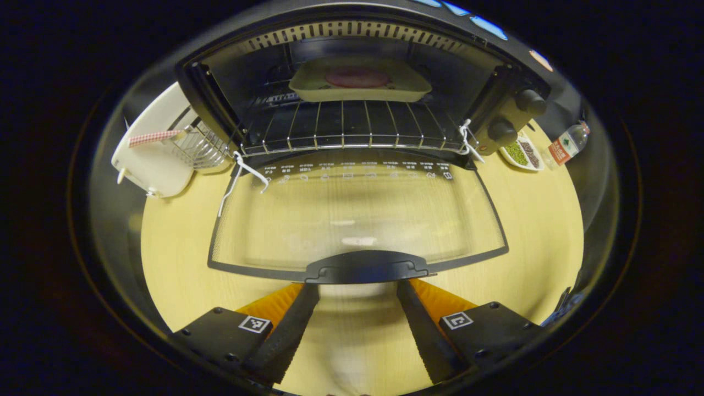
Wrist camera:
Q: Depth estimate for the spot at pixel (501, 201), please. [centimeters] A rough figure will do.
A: 18 cm
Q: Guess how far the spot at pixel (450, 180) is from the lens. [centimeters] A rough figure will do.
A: 19 cm
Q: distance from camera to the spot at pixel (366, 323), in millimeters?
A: 130 mm
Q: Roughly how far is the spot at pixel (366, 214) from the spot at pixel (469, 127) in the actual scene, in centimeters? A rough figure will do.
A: 16 cm
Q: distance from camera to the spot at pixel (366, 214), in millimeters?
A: 174 mm
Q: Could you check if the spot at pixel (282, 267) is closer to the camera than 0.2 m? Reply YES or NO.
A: YES
